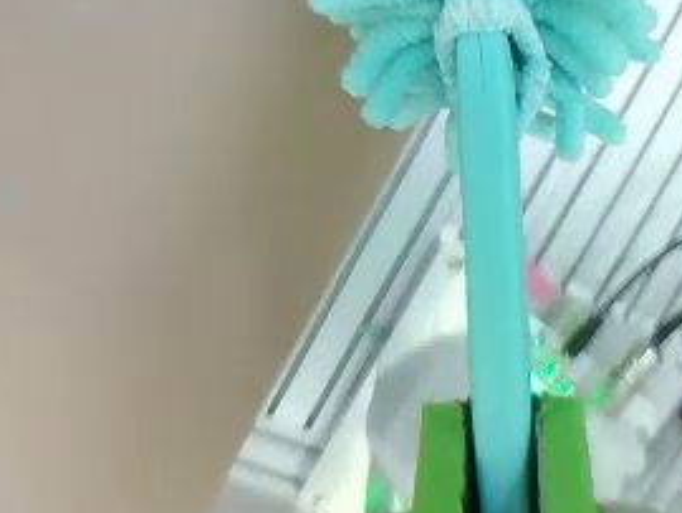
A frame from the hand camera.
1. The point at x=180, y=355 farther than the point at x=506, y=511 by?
about 339 mm
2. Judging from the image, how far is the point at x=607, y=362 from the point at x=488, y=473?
about 509 mm
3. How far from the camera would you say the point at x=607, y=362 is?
about 613 mm
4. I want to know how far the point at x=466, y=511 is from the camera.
about 121 mm
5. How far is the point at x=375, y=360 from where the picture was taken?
about 643 mm
